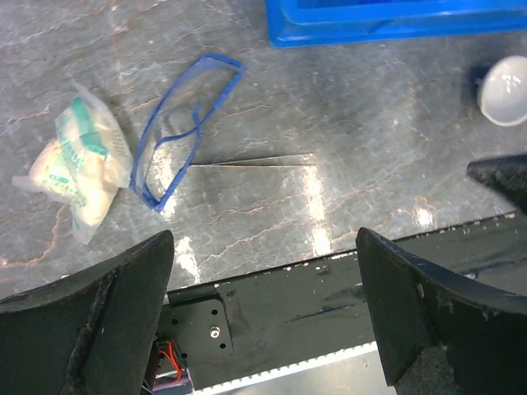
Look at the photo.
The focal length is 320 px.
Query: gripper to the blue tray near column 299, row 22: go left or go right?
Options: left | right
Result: right
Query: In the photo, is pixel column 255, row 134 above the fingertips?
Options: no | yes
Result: yes
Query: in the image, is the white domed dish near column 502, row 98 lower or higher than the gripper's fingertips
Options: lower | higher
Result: higher
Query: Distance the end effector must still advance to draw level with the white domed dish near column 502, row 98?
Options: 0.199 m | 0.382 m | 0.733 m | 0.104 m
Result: 0.199 m
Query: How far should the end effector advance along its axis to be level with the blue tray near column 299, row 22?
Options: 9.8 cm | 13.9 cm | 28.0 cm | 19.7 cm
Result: 13.9 cm
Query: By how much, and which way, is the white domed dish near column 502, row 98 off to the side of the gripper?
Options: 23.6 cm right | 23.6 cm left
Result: 23.6 cm right
